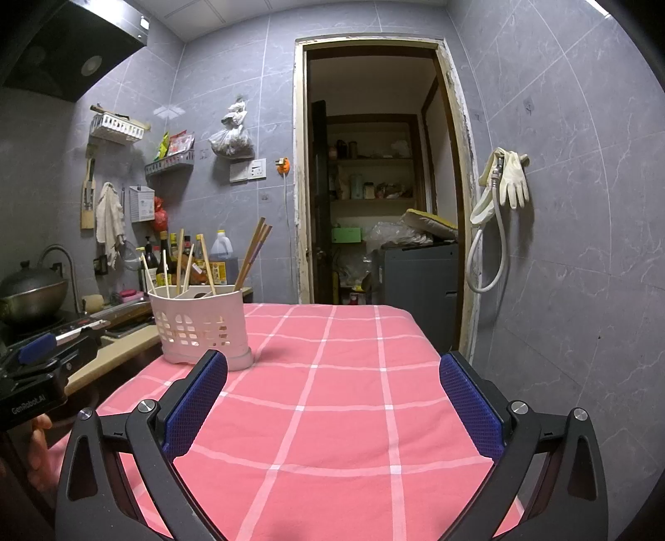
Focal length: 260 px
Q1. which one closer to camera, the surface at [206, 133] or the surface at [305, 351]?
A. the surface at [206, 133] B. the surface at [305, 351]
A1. B

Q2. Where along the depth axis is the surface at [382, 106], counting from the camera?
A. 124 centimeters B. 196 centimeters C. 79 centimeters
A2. B

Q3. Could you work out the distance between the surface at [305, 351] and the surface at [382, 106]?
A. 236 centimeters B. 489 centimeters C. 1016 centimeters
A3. A

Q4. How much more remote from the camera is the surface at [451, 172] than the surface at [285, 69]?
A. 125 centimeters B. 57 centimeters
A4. B

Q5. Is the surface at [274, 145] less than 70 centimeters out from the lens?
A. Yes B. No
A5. B

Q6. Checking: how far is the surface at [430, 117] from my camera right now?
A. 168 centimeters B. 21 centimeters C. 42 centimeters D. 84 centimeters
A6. A

